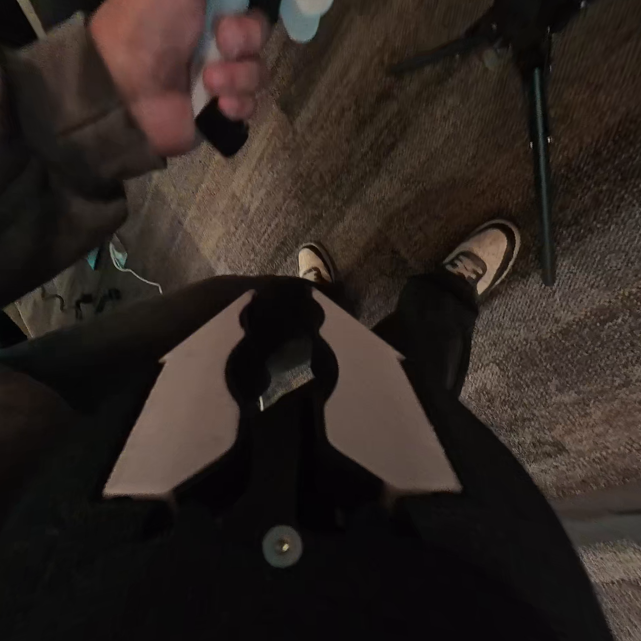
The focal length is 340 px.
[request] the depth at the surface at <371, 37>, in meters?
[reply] 0.794 meters
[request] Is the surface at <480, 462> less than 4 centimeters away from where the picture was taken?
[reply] No
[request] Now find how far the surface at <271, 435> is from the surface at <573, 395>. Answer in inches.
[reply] 27.4 inches
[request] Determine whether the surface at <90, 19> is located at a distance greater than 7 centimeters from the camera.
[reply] Yes
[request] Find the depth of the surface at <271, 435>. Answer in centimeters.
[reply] 31.8 centimeters
